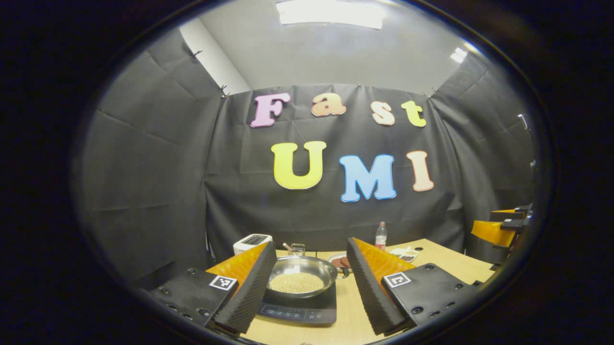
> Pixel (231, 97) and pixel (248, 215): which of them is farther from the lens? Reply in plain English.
For pixel (231, 97) versus pixel (248, 215), the deeper object is pixel (231, 97).
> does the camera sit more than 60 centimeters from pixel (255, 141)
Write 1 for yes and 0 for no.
1
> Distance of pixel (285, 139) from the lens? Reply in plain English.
The depth of pixel (285, 139) is 101.0 centimeters.
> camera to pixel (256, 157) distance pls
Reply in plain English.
Pixel (256, 157) sits 99.2 centimeters from the camera.
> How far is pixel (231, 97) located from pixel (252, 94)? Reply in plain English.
As the crow flies, pixel (231, 97) to pixel (252, 94) is 21.5 centimeters.
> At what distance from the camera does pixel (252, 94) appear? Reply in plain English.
The distance from the camera to pixel (252, 94) is 111.5 centimeters.
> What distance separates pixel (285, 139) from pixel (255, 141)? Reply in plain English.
The estimated distance from pixel (255, 141) to pixel (285, 139) is 21.4 centimeters.
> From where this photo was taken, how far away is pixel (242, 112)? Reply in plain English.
The distance from the camera to pixel (242, 112) is 107.2 centimeters.
